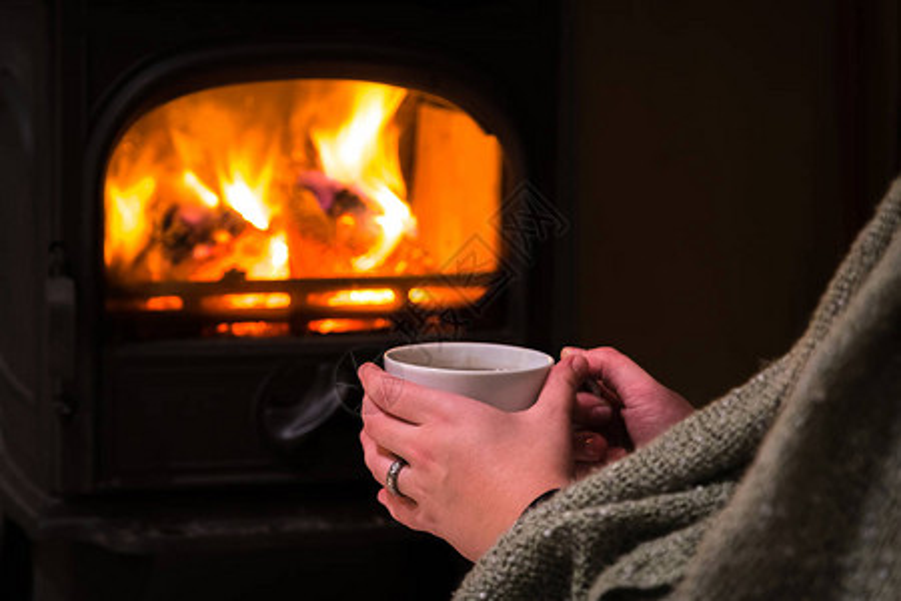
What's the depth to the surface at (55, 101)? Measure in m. 1.562
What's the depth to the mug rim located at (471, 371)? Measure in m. 1.054
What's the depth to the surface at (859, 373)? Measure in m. 0.798
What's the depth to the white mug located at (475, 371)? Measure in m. 1.059
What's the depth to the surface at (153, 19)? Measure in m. 1.569
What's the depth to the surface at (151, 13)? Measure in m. 1.569
